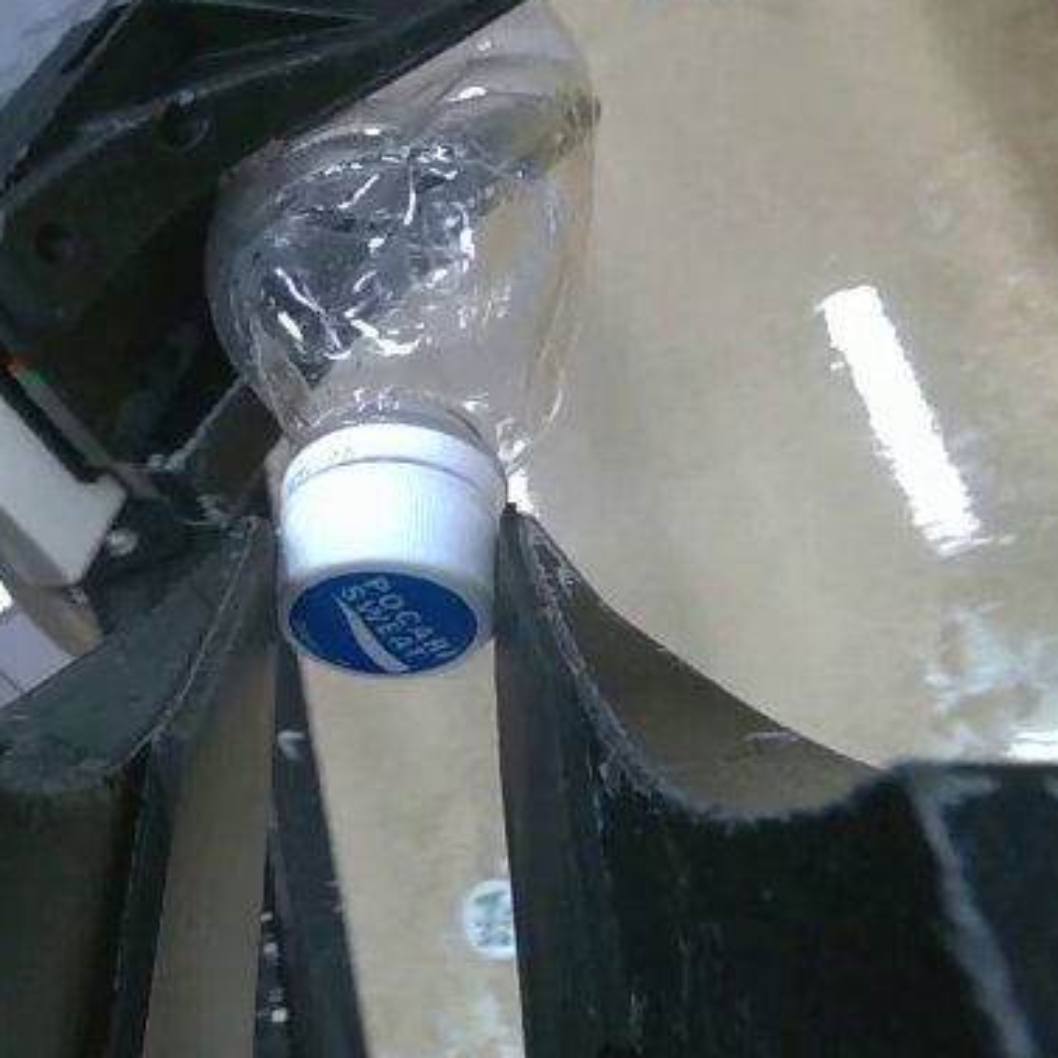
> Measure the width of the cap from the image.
2.6 cm
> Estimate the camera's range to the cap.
13.2 cm
